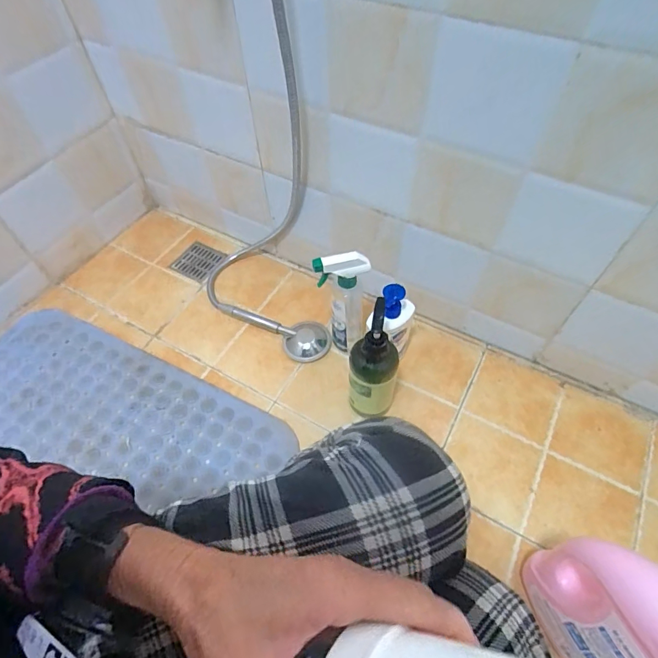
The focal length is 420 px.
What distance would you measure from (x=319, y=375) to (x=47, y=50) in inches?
28.43

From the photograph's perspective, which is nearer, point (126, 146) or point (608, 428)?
point (608, 428)

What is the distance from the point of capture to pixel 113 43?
0.724 metres

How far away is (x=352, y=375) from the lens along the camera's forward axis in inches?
26.30

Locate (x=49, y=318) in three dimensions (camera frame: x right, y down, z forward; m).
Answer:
(-0.589, -0.023, 0.891)

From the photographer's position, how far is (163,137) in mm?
864

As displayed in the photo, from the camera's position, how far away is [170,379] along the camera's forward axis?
0.803m

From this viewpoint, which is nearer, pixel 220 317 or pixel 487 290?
pixel 487 290

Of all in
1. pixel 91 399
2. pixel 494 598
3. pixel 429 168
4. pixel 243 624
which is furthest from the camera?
pixel 91 399

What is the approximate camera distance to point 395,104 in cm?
56.5

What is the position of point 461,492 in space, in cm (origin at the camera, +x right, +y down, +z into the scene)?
(8.9, 10.9, 28.2)

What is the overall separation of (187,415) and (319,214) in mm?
445

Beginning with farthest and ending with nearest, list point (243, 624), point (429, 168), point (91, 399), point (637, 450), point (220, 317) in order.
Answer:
point (220, 317) → point (91, 399) → point (637, 450) → point (429, 168) → point (243, 624)

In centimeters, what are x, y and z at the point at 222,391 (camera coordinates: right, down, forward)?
(-19.8, 11.7, 78.7)

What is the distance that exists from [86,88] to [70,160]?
13.8 cm

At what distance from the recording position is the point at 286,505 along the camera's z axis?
26.9 cm

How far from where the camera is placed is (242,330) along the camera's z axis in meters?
0.866

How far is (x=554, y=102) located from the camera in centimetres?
46.9

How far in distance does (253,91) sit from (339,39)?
17.7 centimetres

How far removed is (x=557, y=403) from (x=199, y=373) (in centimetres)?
65.7

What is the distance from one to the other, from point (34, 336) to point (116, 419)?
27.0 cm

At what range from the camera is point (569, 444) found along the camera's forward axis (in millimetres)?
706

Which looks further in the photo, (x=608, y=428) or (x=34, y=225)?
(x=34, y=225)
